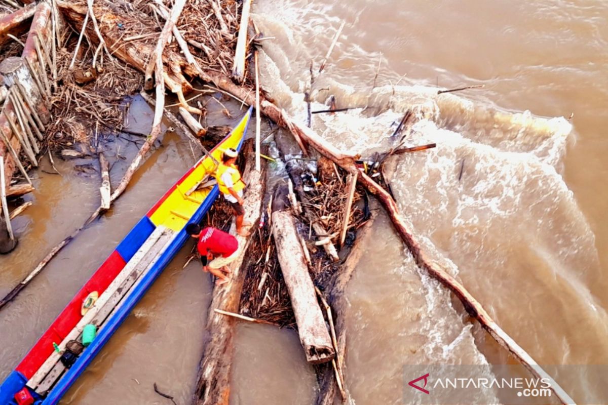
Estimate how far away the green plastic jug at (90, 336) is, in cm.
539.8
